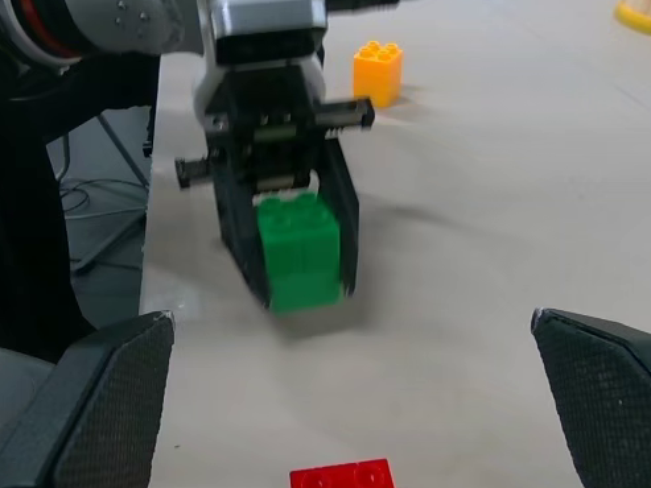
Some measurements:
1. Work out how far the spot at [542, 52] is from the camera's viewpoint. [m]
around 0.525 m
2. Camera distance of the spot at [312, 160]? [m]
around 0.246 m
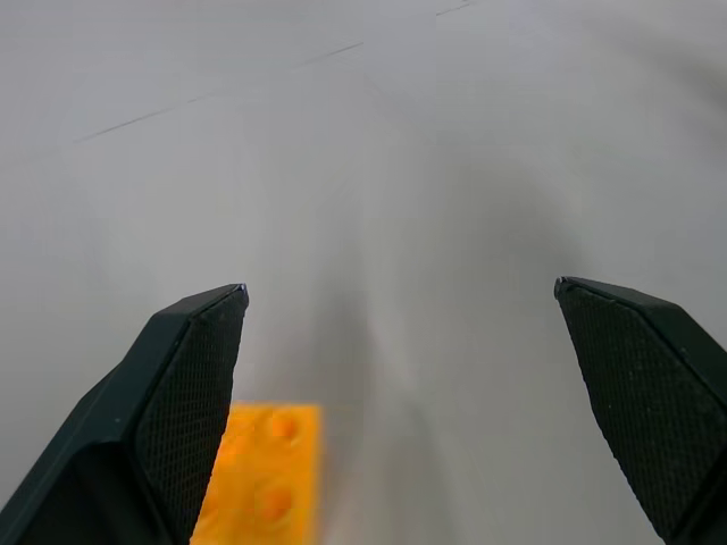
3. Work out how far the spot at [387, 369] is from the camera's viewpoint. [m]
around 0.160 m
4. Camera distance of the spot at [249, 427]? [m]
around 0.112 m
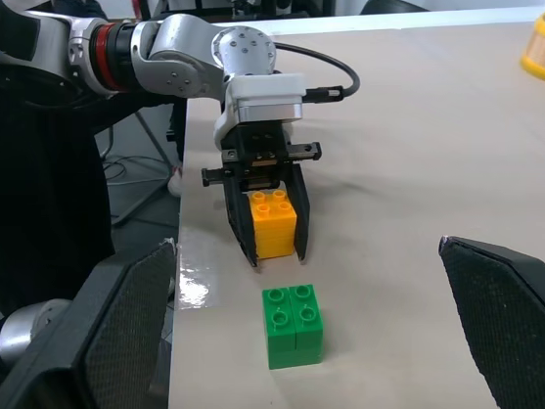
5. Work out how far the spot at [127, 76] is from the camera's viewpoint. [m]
around 0.330 m
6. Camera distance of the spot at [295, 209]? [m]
around 0.281 m
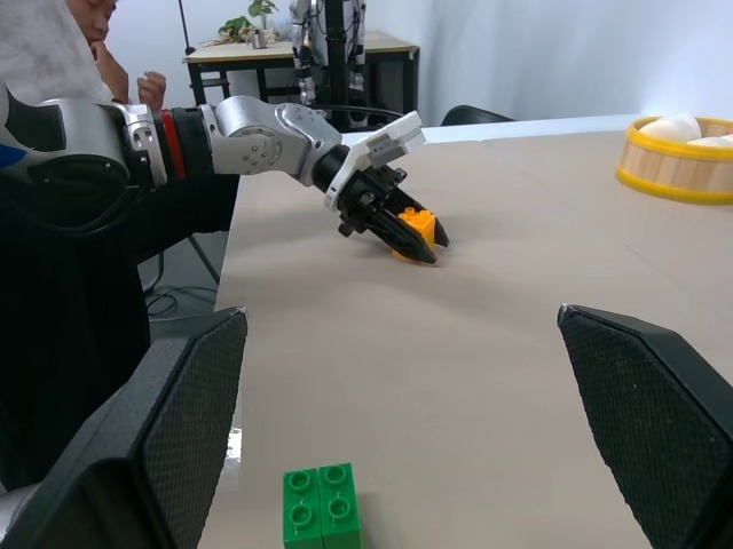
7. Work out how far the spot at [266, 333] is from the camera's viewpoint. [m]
around 0.333 m
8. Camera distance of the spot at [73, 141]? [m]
around 0.324 m
